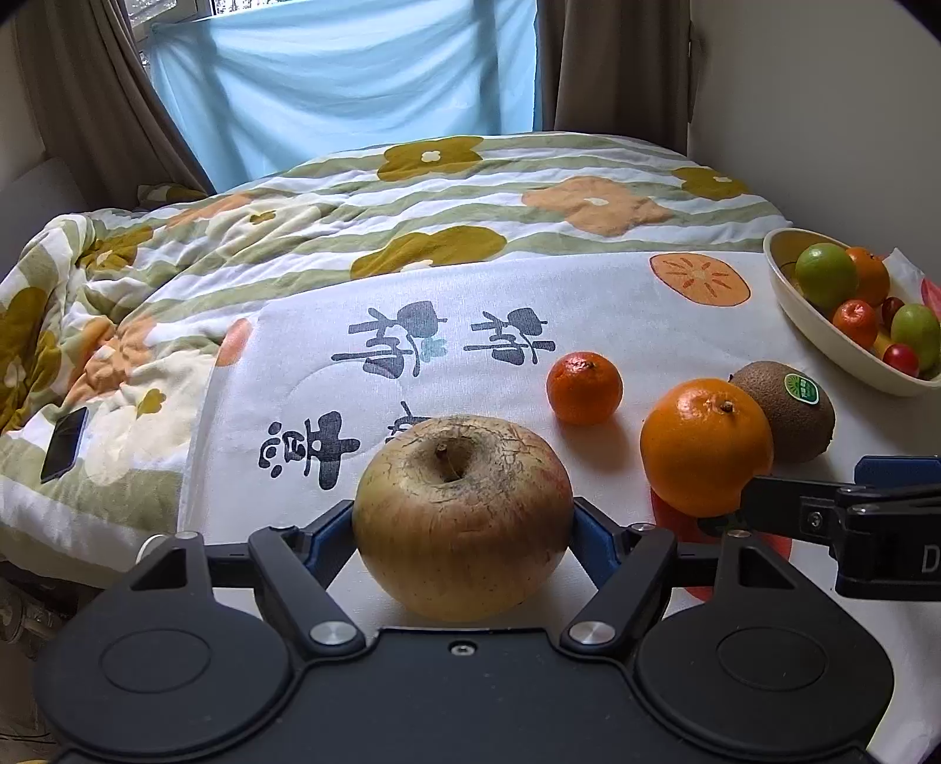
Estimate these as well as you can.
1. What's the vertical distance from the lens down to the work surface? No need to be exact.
It's 17 cm up.
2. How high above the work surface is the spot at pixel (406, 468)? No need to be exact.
It's 6 cm up.
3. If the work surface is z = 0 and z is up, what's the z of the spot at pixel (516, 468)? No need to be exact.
Its height is 6 cm.
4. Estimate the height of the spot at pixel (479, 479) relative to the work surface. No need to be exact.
It's 7 cm up.
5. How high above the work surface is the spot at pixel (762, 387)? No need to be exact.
Its height is 3 cm.
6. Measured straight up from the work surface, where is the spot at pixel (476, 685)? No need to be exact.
Its height is 11 cm.
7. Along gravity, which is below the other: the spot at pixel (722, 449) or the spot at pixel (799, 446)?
It's the spot at pixel (799, 446).
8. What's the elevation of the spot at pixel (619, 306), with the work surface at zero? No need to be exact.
Its height is 0 cm.
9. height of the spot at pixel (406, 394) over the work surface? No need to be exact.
Its height is 0 cm.
